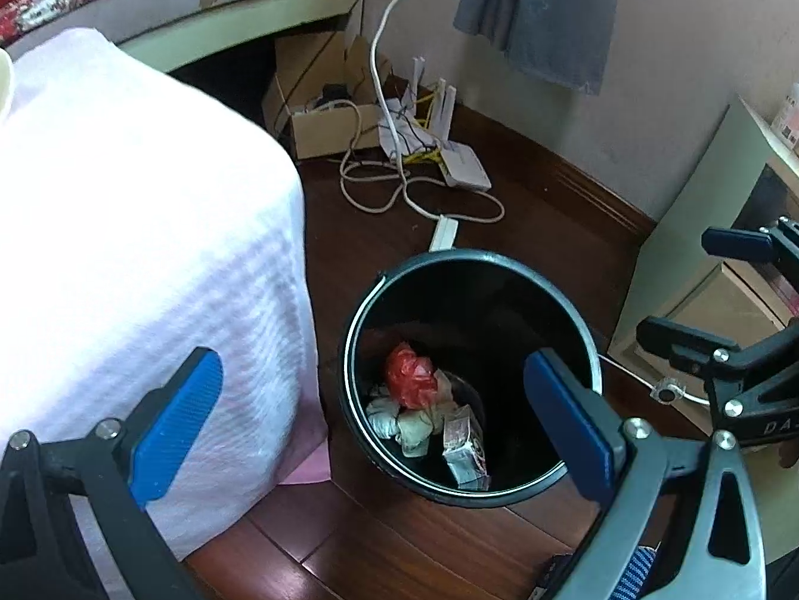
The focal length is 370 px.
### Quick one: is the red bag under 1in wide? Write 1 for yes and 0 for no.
0

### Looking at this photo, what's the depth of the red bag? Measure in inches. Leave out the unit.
16.5

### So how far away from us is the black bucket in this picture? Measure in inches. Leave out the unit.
16.5

